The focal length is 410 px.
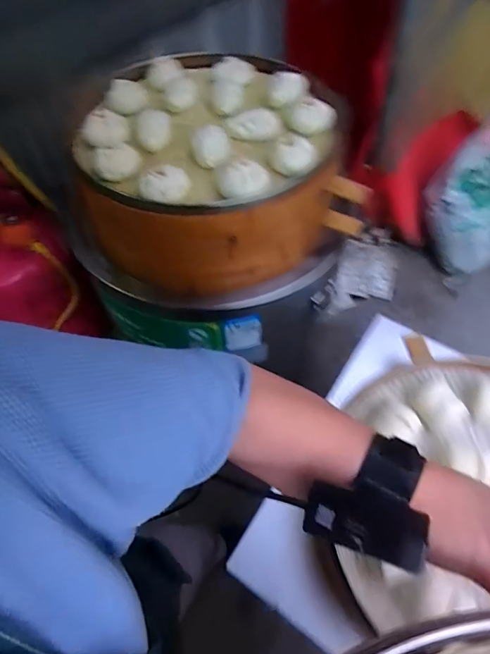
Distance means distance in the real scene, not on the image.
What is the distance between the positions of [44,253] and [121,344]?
2.987ft

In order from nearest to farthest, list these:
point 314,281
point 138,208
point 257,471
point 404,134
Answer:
point 257,471 < point 138,208 < point 314,281 < point 404,134

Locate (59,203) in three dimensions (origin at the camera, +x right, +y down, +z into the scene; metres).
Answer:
(-0.438, -0.292, 0.964)

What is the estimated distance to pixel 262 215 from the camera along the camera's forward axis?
2.070 ft

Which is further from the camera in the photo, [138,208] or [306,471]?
[138,208]

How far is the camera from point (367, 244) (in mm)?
1755

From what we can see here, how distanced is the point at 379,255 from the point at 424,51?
73.2 centimetres

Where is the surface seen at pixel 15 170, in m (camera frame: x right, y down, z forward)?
(-0.542, -0.370, 0.965)

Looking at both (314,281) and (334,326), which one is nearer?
(314,281)

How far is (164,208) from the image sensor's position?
609mm

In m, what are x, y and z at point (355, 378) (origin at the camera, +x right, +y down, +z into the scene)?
(0.226, 0.105, 0.838)

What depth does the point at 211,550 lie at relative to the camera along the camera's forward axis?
43.73 inches

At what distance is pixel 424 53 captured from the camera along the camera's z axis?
1248 millimetres

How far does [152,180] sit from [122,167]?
92 millimetres

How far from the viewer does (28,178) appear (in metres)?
0.974

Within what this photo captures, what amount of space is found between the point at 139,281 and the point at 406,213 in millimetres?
1271

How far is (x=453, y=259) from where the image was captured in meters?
1.622

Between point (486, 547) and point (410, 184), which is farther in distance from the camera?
point (410, 184)

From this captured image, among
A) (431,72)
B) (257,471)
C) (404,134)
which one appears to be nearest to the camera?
(257,471)

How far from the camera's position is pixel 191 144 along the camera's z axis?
66.6 cm

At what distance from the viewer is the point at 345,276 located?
169.6 cm

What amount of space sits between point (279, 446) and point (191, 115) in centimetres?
70.9

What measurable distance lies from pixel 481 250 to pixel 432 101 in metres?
0.593
